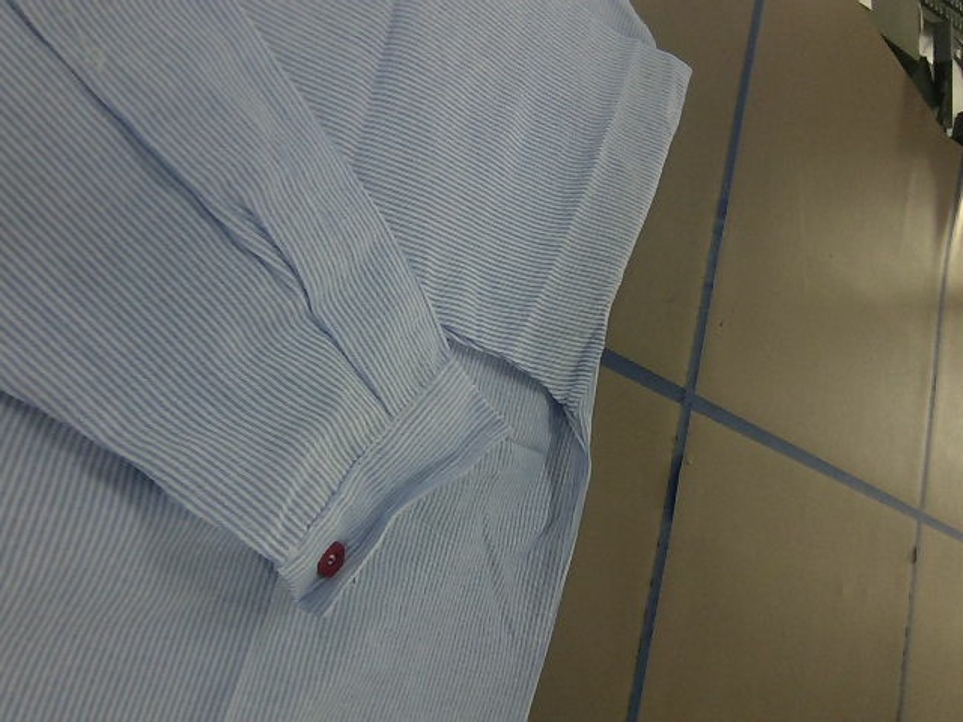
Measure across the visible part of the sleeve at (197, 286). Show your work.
Physical span ≈ 13.8 cm
Edge pixels: (30, 403), (354, 177)
Span in the image = √((354 − 30)² + (403 − 177)²) = 395 px
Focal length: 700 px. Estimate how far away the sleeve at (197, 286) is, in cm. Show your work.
Distance = focal length × physical span ÷ span in the image = 700 × 13.8 ÷ 395 = 24.5 cm
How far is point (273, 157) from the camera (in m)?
0.254
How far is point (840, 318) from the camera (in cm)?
56.7
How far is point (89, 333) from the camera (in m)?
0.218
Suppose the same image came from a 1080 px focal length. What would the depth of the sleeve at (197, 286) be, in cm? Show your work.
Distance = focal length × physical span ÷ span in the image = 1080 × 13.8 ÷ 395 = 37.7 cm
